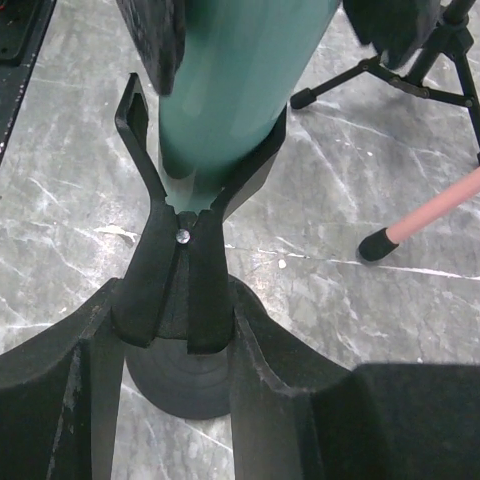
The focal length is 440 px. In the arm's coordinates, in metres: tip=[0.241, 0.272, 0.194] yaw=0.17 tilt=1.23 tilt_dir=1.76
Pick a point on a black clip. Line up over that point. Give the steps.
Black clip: at (171, 302)
Going straight down, the gripper lands at: (176, 292)
Gap right in the image ≈ 0.001 m
Gap up in the image ≈ -0.009 m
Image right, in the arm's axes = (cos(yaw), sin(yaw)) = (cos(0.17), sin(0.17)) = (0.986, 0.169)
Image up, in the arm's axes = (-sin(yaw), cos(yaw)) = (-0.169, 0.986)
Move = gap right × image right + gap up × image up = 0.001 × (0.986, 0.169) + (-0.009) × (-0.169, 0.986) = (0.003, -0.009) m
Goal = tip + move = (0.241, 0.272) + (0.003, -0.009) = (0.244, 0.263) m
Distance to move = √(0.003² + (-0.009)²) = 0.009 m
Lined up to begin with (within 0.02 m)? 0.009 < 0.02, so yes
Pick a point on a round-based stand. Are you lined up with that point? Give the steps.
Round-based stand: at (180, 379)
Going straight down, the gripper lands at: (176, 292)
Gap right in the image ≈ -0.010 m
Gap up in the image ≈ -0.020 m
Image right, in the arm's axes = (cos(yaw), sin(yaw)) = (cos(0.17), sin(0.17)) = (0.986, 0.169)
Image up, in the arm's axes = (-sin(yaw), cos(yaw)) = (-0.169, 0.986)
Move = gap right × image right + gap up × image up = -0.010 × (0.986, 0.169) + (-0.020) × (-0.169, 0.986) = (-0.006, -0.021) m
Goal = tip + move = (0.241, 0.272) + (-0.006, -0.021) = (0.235, 0.251) m
Distance to move = √((-0.006)² + (-0.021)²) = 0.022 m
Lined up (within 0.02 m)? 0.022 ≥ 0.02, so no
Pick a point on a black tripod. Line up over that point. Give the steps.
Black tripod: at (451, 40)
Going straight down, the gripper lands at: (176, 292)
Gap right in the image ≈ 0.190 m
Gap up in the image ≈ 0.213 m
Image right, in the arm's axes = (cos(yaw), sin(yaw)) = (cos(0.17), sin(0.17)) = (0.986, 0.169)
Image up, in the arm's axes = (-sin(yaw), cos(yaw)) = (-0.169, 0.986)
Move = gap right × image right + gap up × image up = 0.190 × (0.986, 0.169) + 0.213 × (-0.169, 0.986) = (0.151, 0.242) m
Goal = tip + move = (0.241, 0.272) + (0.151, 0.242) = (0.392, 0.514) m
Distance to move = √(0.151² + 0.242²) = 0.285 m
Lined up to begin with (within 0.02 m)? 0.285 ≥ 0.02, so no
